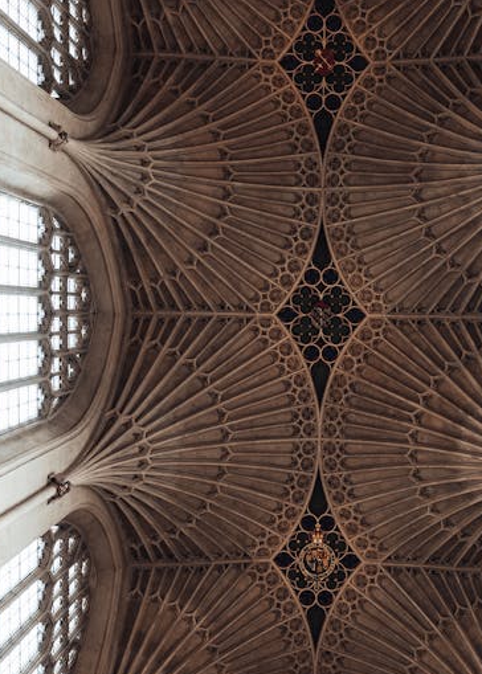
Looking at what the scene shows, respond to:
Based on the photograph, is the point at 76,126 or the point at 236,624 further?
the point at 236,624

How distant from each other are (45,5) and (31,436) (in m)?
6.80

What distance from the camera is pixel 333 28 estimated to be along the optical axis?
16415 mm

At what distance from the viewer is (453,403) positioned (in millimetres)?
16603

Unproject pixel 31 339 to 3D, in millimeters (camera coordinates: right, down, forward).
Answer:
(-3332, 38, 14578)

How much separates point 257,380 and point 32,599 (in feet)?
18.6

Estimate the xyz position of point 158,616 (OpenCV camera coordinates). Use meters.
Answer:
(-1.58, 5.43, 17.56)

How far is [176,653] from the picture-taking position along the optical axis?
17185mm

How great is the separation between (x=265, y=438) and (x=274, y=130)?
5.93 meters

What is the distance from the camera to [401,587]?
1730 cm

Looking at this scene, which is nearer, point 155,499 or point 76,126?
point 76,126

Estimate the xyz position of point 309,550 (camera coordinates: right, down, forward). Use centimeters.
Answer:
(136, 418, 1750)

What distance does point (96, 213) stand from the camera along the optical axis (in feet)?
52.6

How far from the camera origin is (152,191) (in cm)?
1625

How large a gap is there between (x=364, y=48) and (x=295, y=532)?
30.7 ft

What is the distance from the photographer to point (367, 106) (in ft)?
54.0

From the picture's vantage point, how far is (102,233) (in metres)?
16.4

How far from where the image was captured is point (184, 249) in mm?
17093

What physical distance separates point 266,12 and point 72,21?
348cm

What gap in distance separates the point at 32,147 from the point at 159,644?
978 cm
